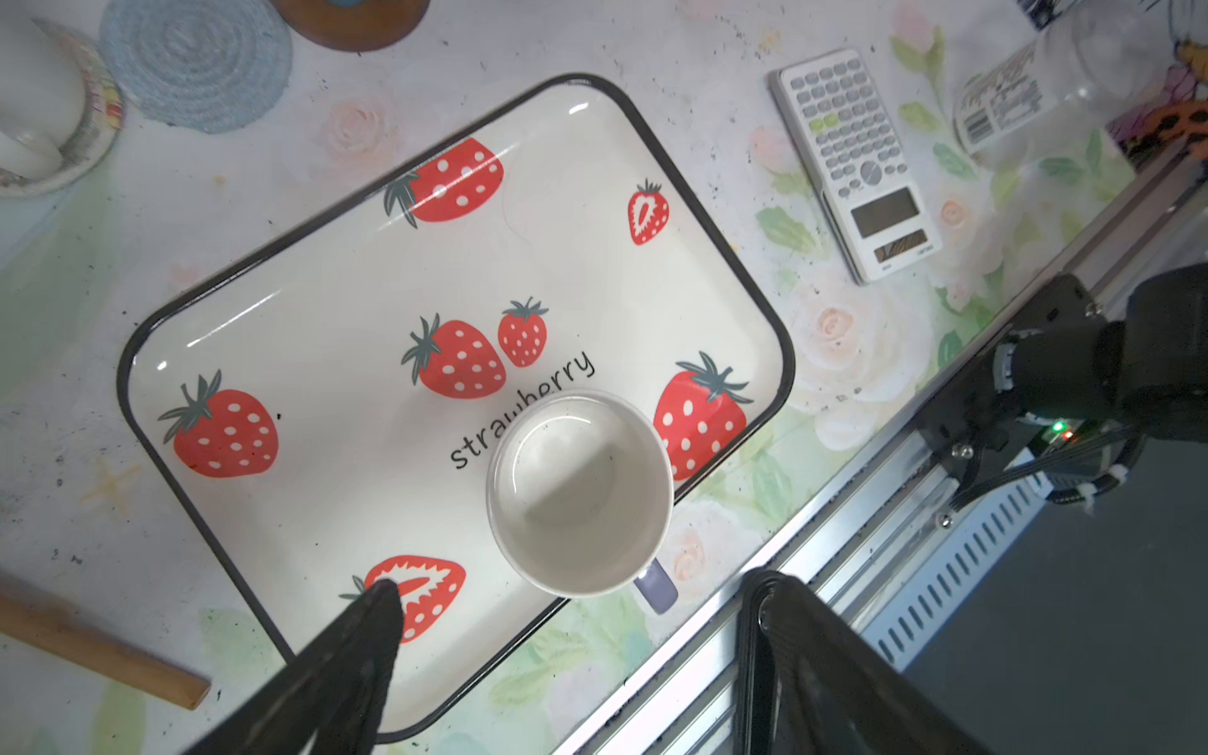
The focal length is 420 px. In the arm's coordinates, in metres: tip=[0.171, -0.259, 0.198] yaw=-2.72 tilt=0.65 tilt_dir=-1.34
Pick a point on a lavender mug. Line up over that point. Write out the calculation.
Lavender mug: pixel (581, 492)
Spot straight below the gripper: (543, 500)
Error right in the picture ≈ 0.024 m
Error up in the picture ≈ 0.004 m
Picture right, in the arm's axes = (cos(yaw), sin(yaw)) = (cos(-2.72), sin(-2.72)) = (-0.912, -0.409)
Picture up, in the arm's axes = (-sin(yaw), cos(yaw)) = (0.409, -0.912)
Move = error right × picture right + error up × picture up = 0.024 × (-0.912, -0.409) + 0.004 × (0.409, -0.912) = (-0.020, -0.013) m
New position = tip + move = (0.171, -0.259) + (-0.020, -0.013) = (0.151, -0.272) m
Distance to move = √((-0.020)² + (-0.013)²) = 0.024 m
Lined up to begin with (within 0.02 m)? 0.024 ≥ 0.02, so no
